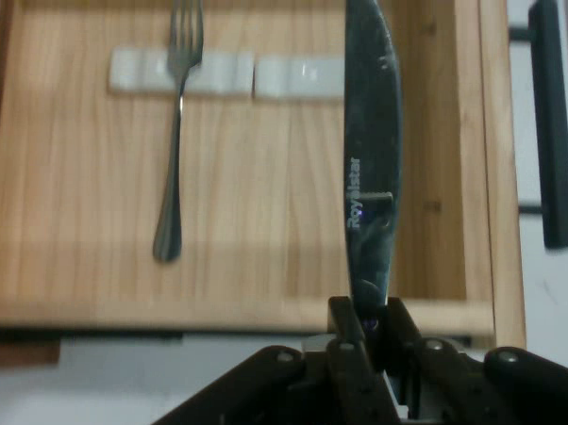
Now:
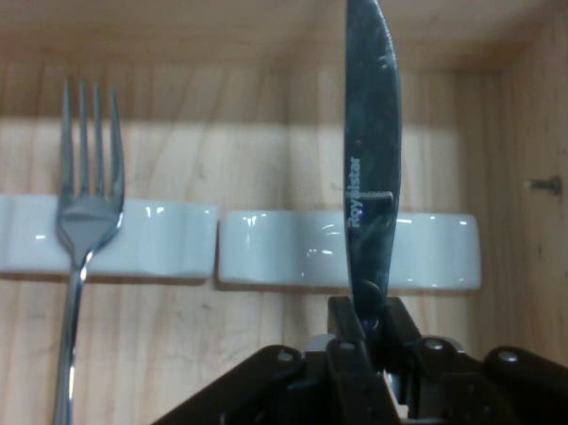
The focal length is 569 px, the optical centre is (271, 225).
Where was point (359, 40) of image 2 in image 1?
moved
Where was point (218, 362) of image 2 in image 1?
[254, 141]
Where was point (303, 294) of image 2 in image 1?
[302, 106]
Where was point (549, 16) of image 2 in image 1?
out of view
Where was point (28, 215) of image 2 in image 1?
[152, 58]
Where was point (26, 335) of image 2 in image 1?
[151, 125]
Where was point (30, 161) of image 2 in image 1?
[150, 32]
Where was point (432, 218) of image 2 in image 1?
hidden
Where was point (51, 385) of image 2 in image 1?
[165, 151]
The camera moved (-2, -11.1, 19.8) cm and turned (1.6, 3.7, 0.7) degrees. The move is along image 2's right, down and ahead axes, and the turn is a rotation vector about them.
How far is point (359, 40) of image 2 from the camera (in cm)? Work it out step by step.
Same point in image 1: it moved, so can't triangulate
Depth ≈ 16.7 cm
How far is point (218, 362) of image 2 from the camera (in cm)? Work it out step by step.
Same point in image 1: (254, 141)
Lens distortion: small
Corrected for the turn = (254, 141) rotated by (-1.6, -3.7, -0.7) degrees = (216, 157)
Disparity in y = 157 − 362 = -205 px
Pixels from centre = 157 − 225 = -68 px
Depth = (focal length × move down − pixels from centre × move ahead) / disparity = (569 × (-11.1) − (-68) × 19.8) / (-205) = (-6315.9 − (-1346.4)) / (-205) = -4969.5 / (-205) = 24.2 cm
